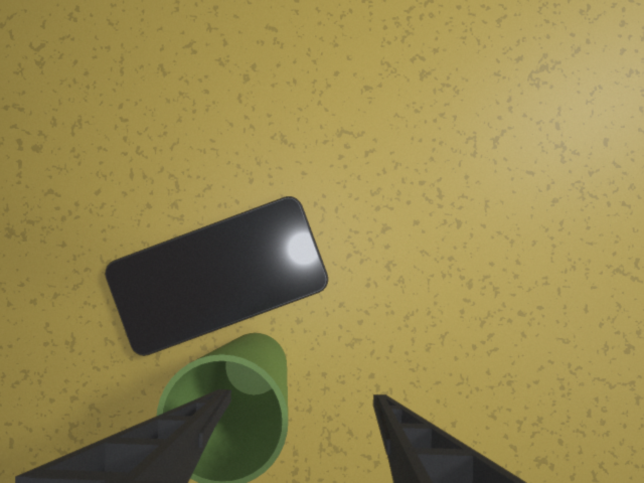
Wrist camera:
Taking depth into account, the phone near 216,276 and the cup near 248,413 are 9.2 centimeters apart.
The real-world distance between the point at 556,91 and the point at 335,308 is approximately 22.1 centimeters.
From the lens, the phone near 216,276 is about 23.3 centimeters away.
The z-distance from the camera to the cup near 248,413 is 21.7 centimeters.
